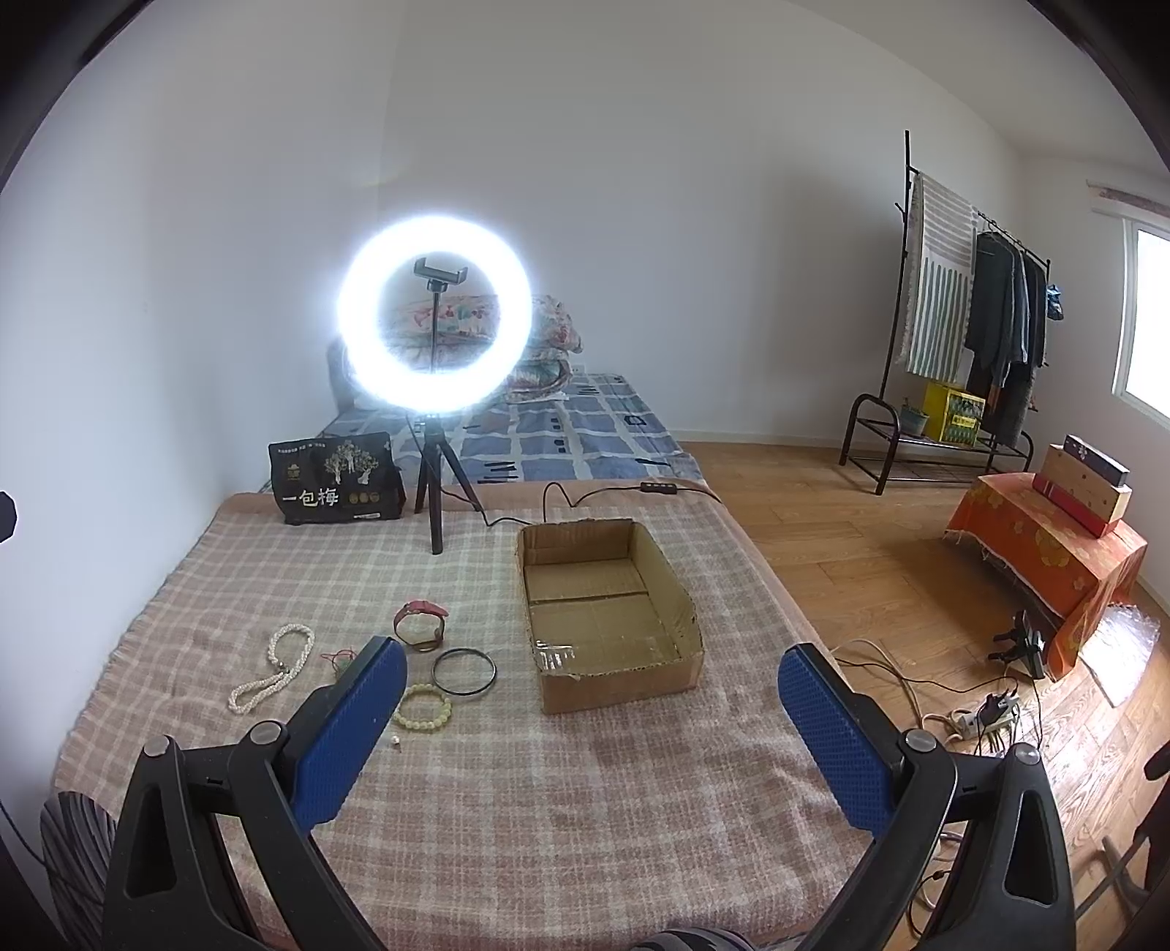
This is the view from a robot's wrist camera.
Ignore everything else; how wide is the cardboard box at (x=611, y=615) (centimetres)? Just about 19.0 cm.
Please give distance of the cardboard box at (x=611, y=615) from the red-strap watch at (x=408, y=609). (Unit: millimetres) It comes to 241 mm.
